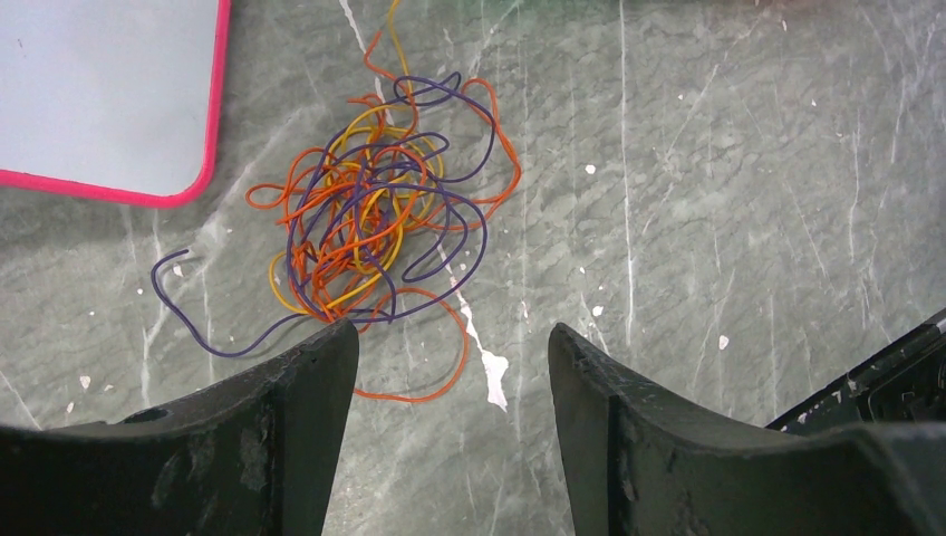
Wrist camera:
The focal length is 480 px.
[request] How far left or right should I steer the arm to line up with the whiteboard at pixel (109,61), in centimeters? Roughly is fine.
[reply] 15cm left
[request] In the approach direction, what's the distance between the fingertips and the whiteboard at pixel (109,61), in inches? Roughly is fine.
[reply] 5in
